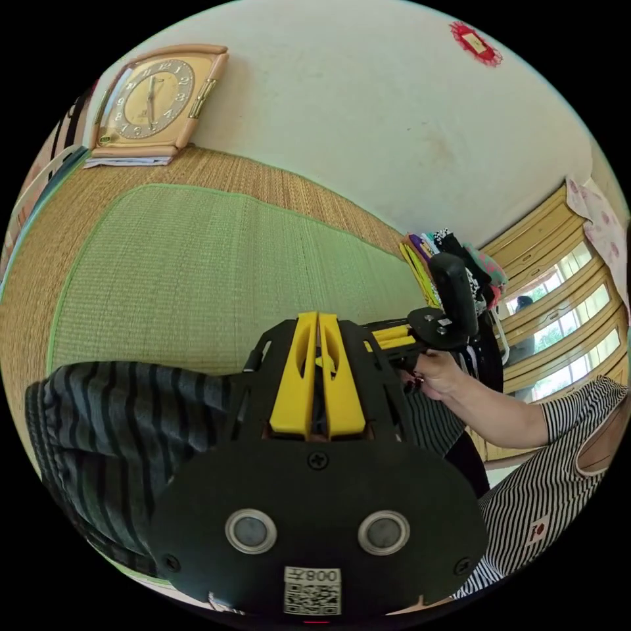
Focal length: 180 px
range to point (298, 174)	22.6 inches
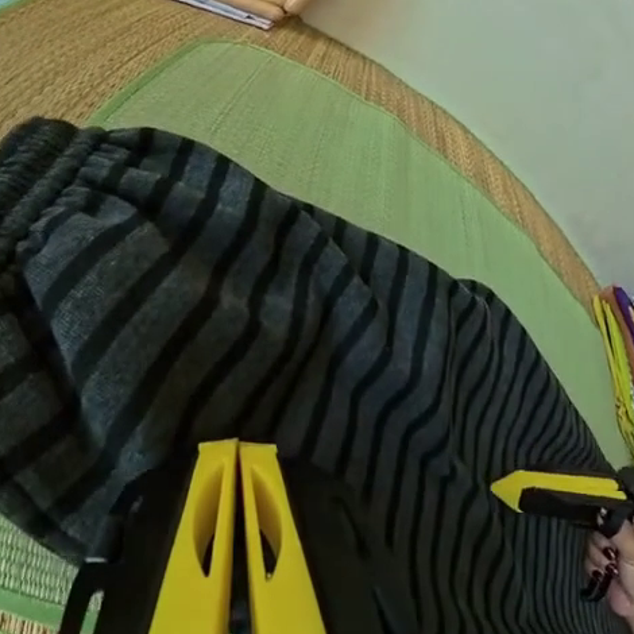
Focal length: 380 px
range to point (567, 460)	16.9 inches
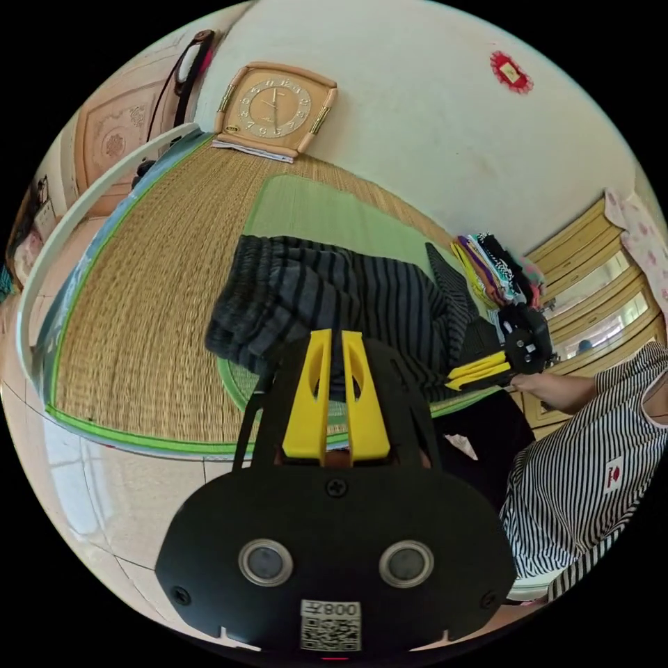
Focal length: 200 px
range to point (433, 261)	27.9 inches
